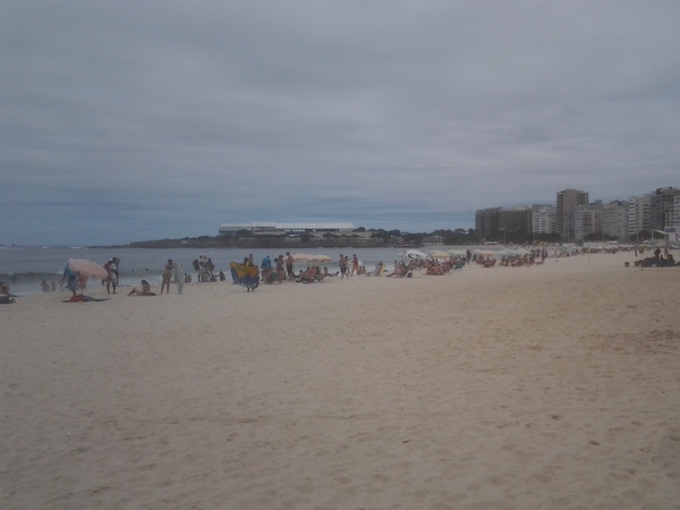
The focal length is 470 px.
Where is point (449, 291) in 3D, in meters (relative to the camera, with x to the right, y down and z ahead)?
(3.68, 1.24, 15.71)

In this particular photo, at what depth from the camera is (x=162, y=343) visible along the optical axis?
8180 mm

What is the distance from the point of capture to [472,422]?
169 inches

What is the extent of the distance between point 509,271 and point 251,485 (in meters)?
27.8

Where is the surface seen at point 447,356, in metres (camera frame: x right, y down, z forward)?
(1.56, 1.48, 6.80)

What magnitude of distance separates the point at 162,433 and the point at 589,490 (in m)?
3.45

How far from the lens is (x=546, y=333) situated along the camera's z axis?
798 centimetres

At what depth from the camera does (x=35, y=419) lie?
4.59 metres

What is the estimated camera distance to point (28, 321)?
1105cm

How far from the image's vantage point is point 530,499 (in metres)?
2.98

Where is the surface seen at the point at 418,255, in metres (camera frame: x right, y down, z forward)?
(7.10, 0.05, 42.06)

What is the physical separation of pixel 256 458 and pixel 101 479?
112cm

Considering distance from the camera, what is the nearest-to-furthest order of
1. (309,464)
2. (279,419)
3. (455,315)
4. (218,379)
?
1. (309,464)
2. (279,419)
3. (218,379)
4. (455,315)

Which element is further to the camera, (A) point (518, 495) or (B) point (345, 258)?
(B) point (345, 258)

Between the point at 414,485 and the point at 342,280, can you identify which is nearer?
the point at 414,485

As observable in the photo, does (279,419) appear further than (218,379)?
No

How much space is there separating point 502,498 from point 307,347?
5.01 m

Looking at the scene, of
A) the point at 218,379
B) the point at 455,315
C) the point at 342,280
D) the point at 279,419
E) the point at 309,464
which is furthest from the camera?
the point at 342,280

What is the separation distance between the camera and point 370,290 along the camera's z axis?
685 inches

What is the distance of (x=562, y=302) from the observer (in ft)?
37.3

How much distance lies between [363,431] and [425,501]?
3.99ft

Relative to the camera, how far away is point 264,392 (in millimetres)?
5367

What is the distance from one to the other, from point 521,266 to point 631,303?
2490 centimetres
